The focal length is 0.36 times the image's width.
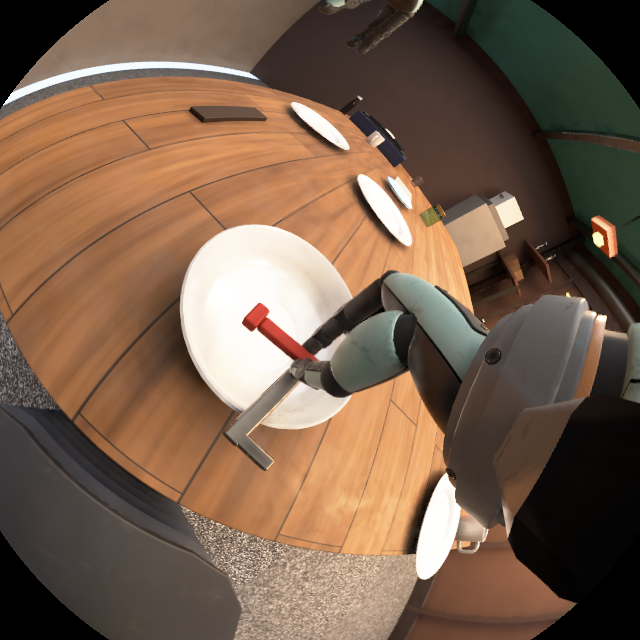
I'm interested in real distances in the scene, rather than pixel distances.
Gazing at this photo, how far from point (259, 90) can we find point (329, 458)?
3.075ft

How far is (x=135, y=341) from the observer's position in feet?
0.46

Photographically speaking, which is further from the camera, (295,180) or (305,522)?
(295,180)

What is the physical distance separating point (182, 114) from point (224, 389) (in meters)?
0.44

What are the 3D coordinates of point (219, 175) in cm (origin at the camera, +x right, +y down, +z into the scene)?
(-13.7, -19.6, 25.1)

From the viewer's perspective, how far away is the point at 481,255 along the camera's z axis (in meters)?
2.84

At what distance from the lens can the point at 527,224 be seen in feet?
8.68

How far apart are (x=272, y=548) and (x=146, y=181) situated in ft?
4.41

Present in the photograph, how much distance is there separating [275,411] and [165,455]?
9.8cm

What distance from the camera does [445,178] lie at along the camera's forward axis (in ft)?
9.52

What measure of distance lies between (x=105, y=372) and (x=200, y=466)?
10.3cm

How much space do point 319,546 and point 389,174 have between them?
139.9cm

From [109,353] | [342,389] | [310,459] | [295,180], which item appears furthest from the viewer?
[295,180]

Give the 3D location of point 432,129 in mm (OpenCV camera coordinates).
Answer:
(1758, -2977, 2432)

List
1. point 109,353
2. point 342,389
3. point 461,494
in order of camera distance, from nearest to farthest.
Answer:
point 461,494 < point 342,389 < point 109,353

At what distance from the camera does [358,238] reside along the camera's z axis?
0.44m

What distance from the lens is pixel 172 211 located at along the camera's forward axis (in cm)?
19.1

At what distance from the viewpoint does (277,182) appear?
33.0 centimetres

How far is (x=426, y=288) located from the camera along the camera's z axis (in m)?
0.08

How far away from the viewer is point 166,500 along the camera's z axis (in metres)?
0.18

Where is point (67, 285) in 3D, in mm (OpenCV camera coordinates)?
(-203, -28, 103)

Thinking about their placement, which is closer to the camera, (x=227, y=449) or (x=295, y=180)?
(x=227, y=449)

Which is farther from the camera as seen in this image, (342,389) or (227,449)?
(227,449)
